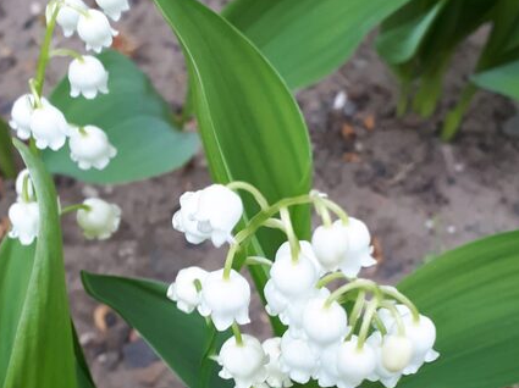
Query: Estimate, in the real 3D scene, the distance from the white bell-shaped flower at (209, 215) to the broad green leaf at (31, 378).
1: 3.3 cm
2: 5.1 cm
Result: 2: 5.1 cm
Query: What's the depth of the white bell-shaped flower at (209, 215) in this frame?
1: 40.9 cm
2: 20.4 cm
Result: 2: 20.4 cm
